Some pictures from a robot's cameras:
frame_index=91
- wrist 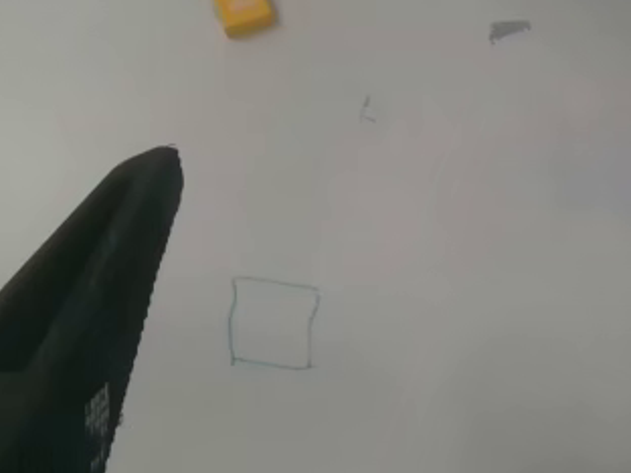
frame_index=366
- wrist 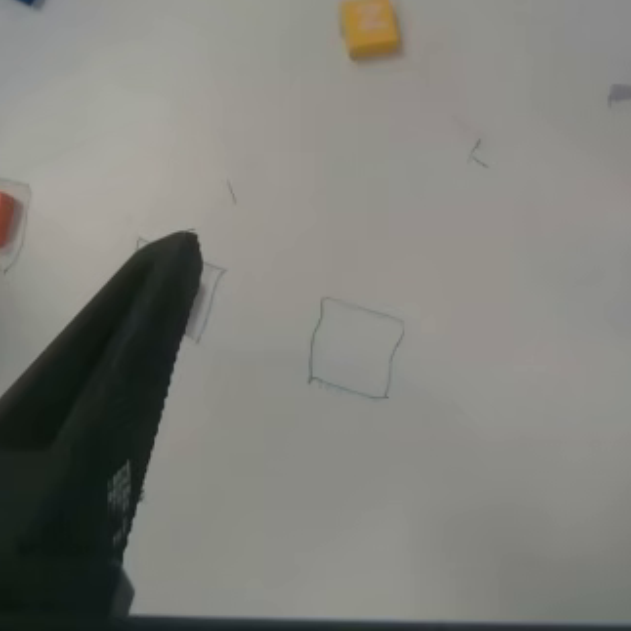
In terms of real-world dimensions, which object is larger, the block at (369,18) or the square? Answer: The square.
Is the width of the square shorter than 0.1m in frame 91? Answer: Yep.
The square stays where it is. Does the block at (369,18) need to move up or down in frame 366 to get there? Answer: Down.
